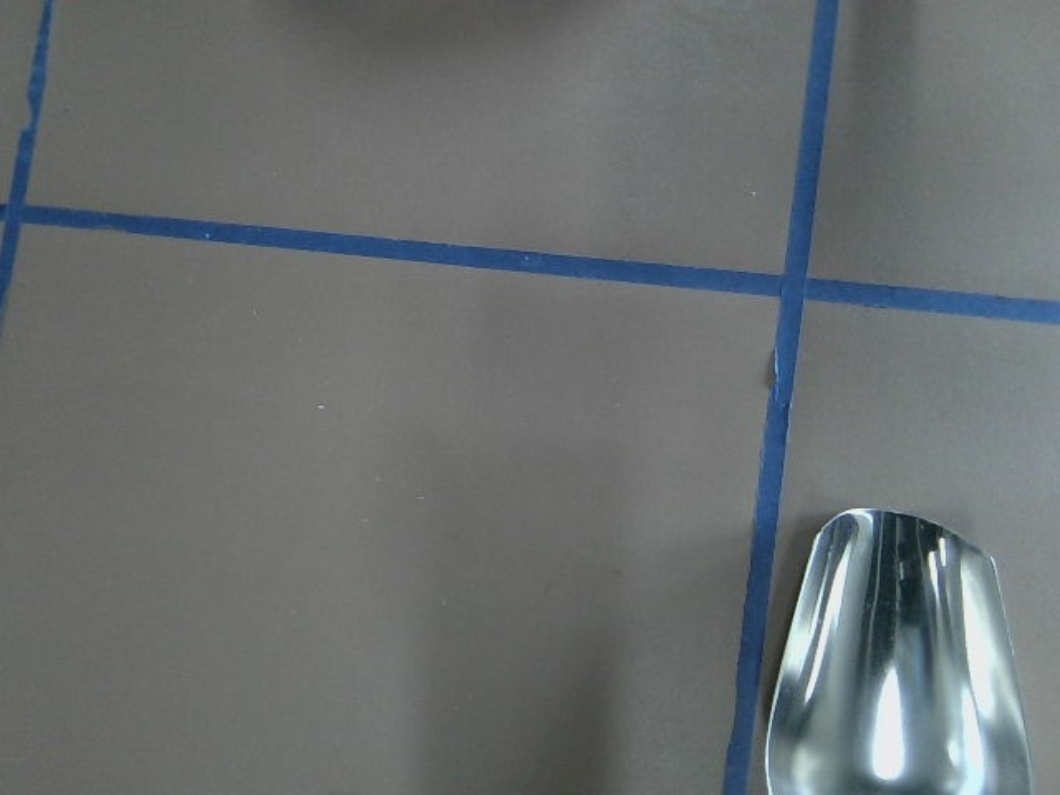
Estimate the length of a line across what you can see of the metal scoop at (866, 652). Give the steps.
True size ≈ 9.0 cm
Opposite edges: (784, 652), (1011, 652)
Size in the image = 1011 - 784 = 227 px
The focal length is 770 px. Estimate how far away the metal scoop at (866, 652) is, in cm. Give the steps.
Distance = focal length * true size / size in the image = 770 * 9.0 / 227 = 30.5 cm
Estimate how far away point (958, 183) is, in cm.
33.8
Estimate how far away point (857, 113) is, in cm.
34.7
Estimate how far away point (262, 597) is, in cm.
37.0
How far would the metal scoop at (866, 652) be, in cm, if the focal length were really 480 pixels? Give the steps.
Distance = focal length * true size / size in the image = 480 * 9.0 / 227 = 19.0 cm
